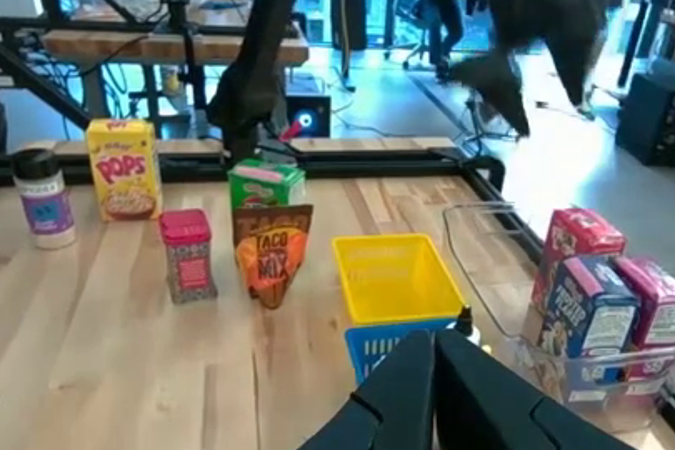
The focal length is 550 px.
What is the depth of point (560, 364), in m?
0.437
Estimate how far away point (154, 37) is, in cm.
156.6
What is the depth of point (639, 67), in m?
3.830
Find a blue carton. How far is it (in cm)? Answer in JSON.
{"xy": [592, 304], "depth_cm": 42.1}
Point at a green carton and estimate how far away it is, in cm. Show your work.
Location: (267, 184)
Edges: (231, 185), (304, 180)
Apparent span = sqrt((304 - 231)**2 + (185 - 180)**2) = 73 px
Physical span ~ 7.9 cm
Depth = focal length * physical span / apparent span = 550 * 7.9 / 73 = 59.5 cm
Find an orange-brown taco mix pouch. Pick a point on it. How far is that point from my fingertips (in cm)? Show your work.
Where the fingertips would meet: pixel (444, 361), depth ~ 10.9 cm
Orange-brown taco mix pouch: pixel (270, 229), depth ~ 54.5 cm
Forward = object depth - fingertip depth = 54.5 - 10.9 = 43.6 cm
Right of the fingertips ~ -13.2 cm
Down from the fingertips ~ -5.8 cm
Total distance = sqrt(forward**2 + right**2 + down**2) = sqrt(43.6**2 + (-13.2)**2 + (-5.8)**2) = 45.9 cm
